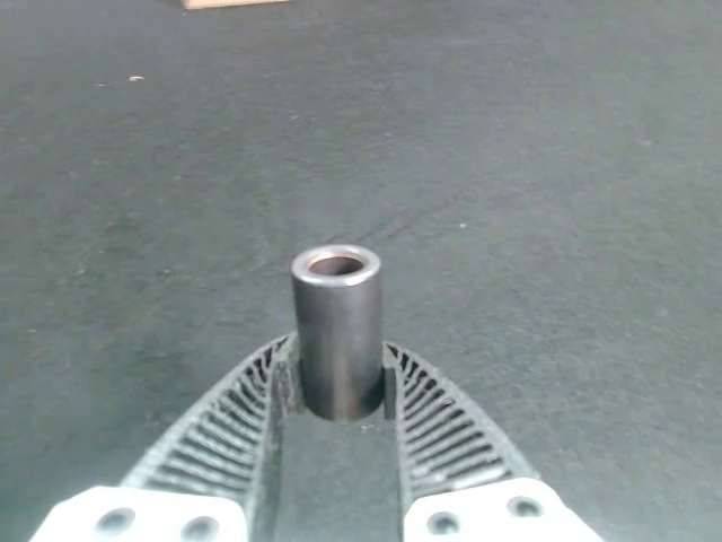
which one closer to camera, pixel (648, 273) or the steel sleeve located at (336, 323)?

the steel sleeve located at (336, 323)

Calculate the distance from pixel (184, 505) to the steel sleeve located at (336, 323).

about 46 millimeters

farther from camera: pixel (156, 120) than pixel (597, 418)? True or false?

true

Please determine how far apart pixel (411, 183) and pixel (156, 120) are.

about 131 millimeters

